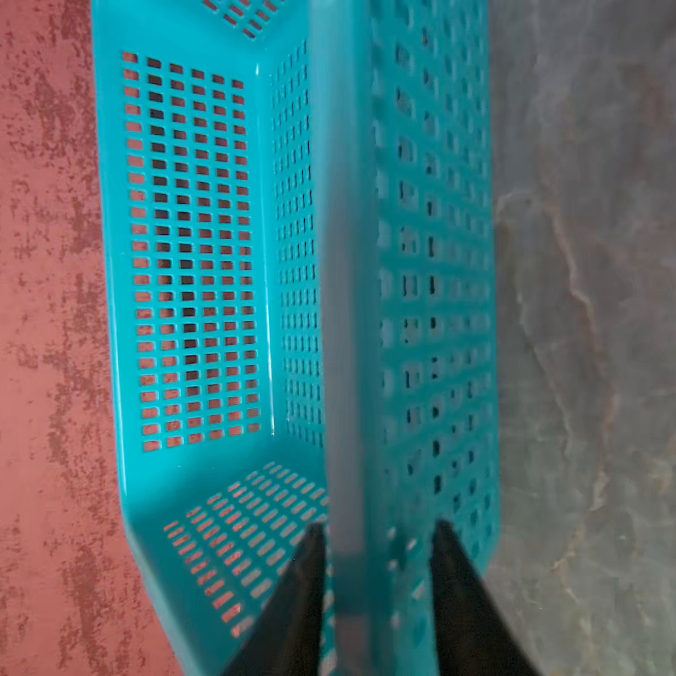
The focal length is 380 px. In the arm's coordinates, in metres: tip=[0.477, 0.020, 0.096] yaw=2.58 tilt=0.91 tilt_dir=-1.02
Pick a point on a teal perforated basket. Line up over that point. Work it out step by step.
Teal perforated basket: pixel (280, 390)
Where the gripper would land: (537, 456)
Offset right in the picture ~ -0.158 m
Offset up in the picture ~ -0.001 m
Picture right, in the arm's axes = (cos(yaw), sin(yaw)) = (cos(2.58), sin(2.58)) = (-0.846, 0.533)
Picture up, in the arm's axes = (-sin(yaw), cos(yaw)) = (-0.533, -0.846)
Move = offset right * picture right + offset up * picture up = -0.158 * (-0.846, 0.533) + (-0.001) * (-0.533, -0.846) = (0.134, -0.083) m
Goal = tip + move = (0.477, 0.020) + (0.134, -0.083) = (0.611, -0.063) m
Distance to move = sqrt(0.134**2 + (-0.083)**2) = 0.158 m
Lined up before the move (within 0.02 m)? 0.158 >= 0.02, so no
